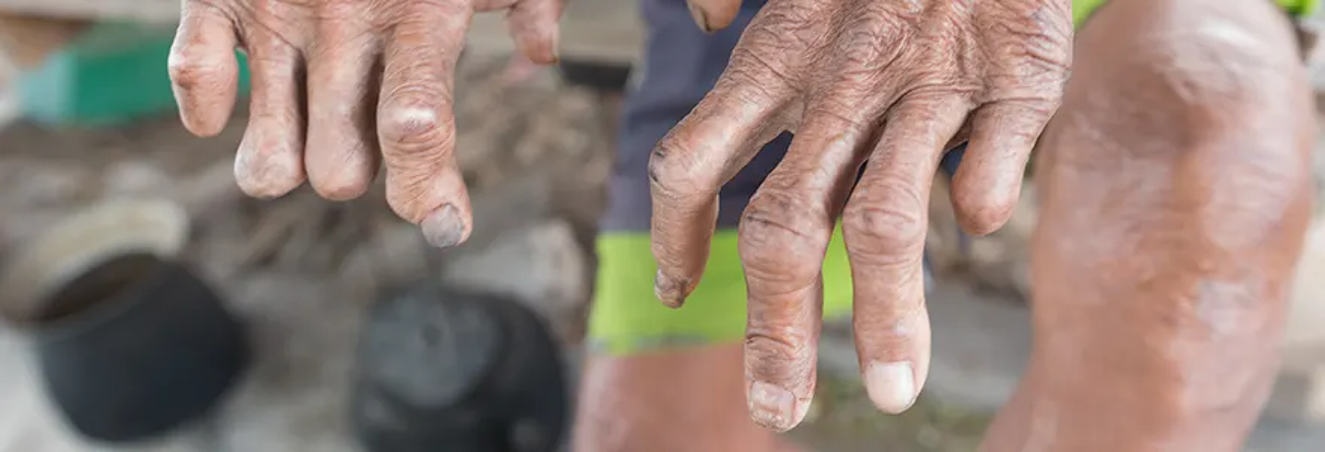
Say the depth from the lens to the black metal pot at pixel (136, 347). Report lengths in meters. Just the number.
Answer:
1.37
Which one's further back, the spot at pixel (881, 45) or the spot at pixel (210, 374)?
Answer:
spot at pixel (210, 374)
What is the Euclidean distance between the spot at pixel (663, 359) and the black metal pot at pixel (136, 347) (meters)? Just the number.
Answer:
0.58
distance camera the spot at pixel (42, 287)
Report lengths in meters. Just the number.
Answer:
1.55
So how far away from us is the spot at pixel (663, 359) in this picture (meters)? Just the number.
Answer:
1.10
